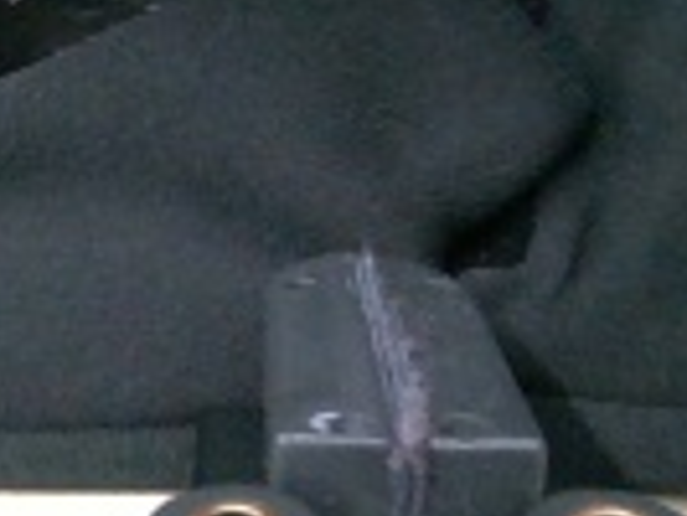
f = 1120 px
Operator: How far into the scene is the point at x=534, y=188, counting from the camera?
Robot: about 12.7 cm
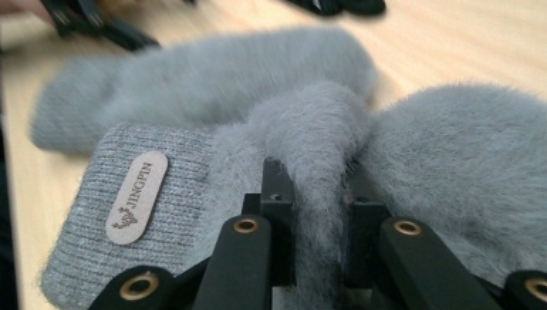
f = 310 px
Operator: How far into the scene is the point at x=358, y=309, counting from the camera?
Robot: about 8.1 cm
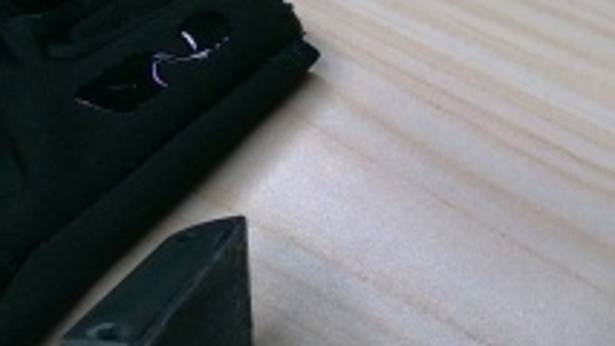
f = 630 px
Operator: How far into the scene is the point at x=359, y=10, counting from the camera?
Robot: about 14.7 cm
